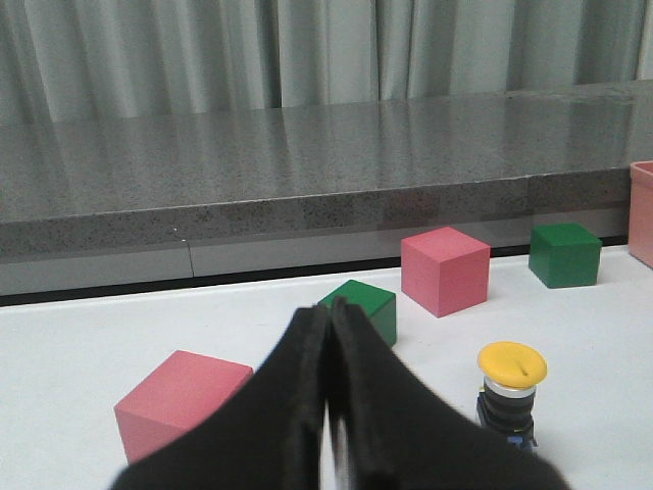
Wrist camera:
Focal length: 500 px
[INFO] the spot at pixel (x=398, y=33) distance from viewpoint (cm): 109.1
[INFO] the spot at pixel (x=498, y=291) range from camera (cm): 50.8
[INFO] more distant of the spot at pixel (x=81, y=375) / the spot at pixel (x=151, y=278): spot at pixel (x=151, y=278)
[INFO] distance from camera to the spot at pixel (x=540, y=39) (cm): 118.2
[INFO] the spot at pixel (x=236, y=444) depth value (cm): 6.3
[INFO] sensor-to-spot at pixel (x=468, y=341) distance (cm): 43.8
